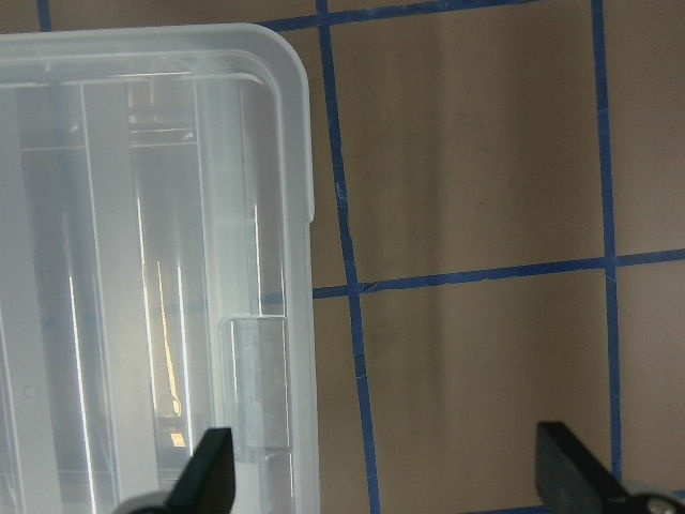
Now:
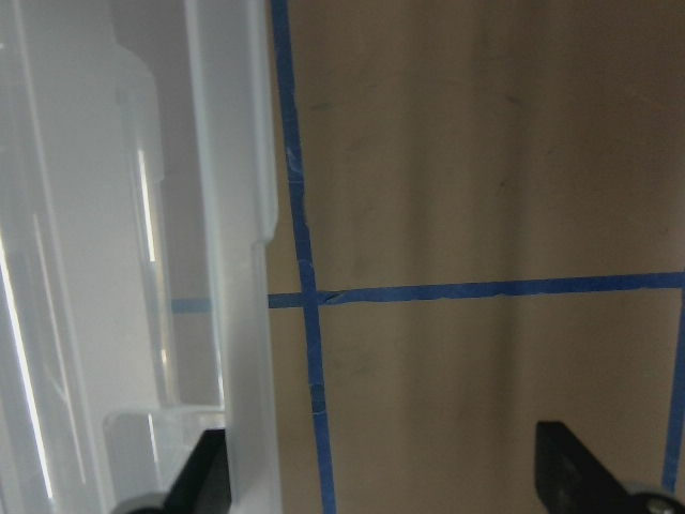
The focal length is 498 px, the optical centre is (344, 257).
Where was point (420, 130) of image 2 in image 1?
[425, 169]
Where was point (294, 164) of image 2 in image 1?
[341, 194]
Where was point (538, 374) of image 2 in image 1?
[516, 335]
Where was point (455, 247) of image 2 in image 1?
[452, 247]
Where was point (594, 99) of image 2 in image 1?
[534, 146]
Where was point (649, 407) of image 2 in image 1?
[594, 355]
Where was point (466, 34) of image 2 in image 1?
[451, 109]
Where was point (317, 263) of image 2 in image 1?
[358, 263]
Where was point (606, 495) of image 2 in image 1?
on the gripper
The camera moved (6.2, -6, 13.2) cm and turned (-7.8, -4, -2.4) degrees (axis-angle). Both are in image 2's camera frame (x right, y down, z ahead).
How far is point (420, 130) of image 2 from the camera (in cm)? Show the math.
Same point in image 1: (425, 169)
Lens distortion: small
Without the rotation = (425, 169) rotated by (7.8, 4, 2.4) degrees = (470, 100)
Parallax in x = 470 − 420 = 50 px
Pixels from centre = 470 − 344 = 126 px
Depth = (focal length × move right − pixels from centre × move ahead) / parallax = (498 × 6.2 − 126 × 13.2) / 50 = (3087.6 − 1663.2) / 50 = 1424.4 / 50 = 28.5 cm
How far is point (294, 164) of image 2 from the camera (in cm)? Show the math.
Same point in image 1: (341, 194)
Lens distortion: small
Without the rotation = (341, 194) rotated by (7.8, 4, 2.4) degrees = (380, 124)
Parallax in x = 380 − 294 = 86 px
Pixels from centre = 380 − 344 = 36 px
Depth = (focal length × move right − pixels from centre × move ahead) / parallax = (498 × 6.2 − 36 × 13.2) / 86 = (3087.6 − 475.2) / 86 = 2612.4 / 86 = 30.4 cm
